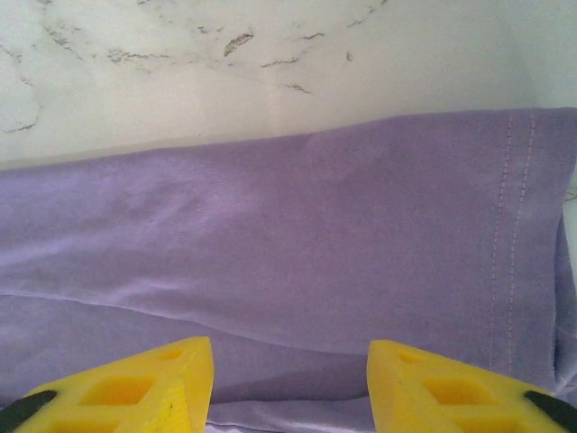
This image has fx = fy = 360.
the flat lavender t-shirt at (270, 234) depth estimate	164 mm
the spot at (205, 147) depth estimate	163 mm
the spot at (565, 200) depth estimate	140 mm
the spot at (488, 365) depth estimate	155 mm
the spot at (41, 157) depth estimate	180 mm
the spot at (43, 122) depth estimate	176 mm
